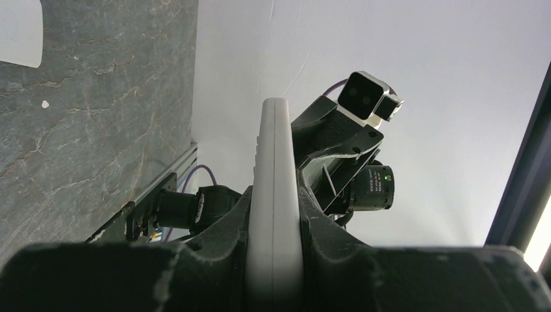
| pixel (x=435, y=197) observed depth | 0.84 meters |
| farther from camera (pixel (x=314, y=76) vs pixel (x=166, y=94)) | pixel (x=314, y=76) |
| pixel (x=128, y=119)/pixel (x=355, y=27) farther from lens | pixel (x=355, y=27) |
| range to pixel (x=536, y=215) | 1.85 meters |
